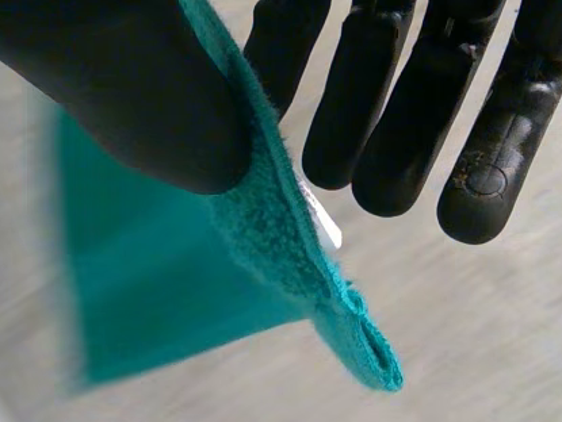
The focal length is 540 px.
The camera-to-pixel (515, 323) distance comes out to 58 centimeters.
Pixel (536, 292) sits 58 centimeters from the camera.
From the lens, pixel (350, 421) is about 58 centimeters away.
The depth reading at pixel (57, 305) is 63 centimeters.
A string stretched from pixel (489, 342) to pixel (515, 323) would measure 4 centimeters.
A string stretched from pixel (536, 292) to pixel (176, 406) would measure 42 centimeters.
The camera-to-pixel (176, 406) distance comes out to 60 centimeters.
